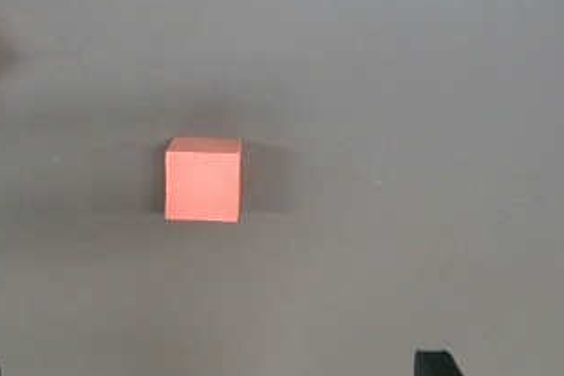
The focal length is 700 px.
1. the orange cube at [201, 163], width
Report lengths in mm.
61 mm
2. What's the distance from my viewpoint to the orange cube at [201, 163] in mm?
587 mm
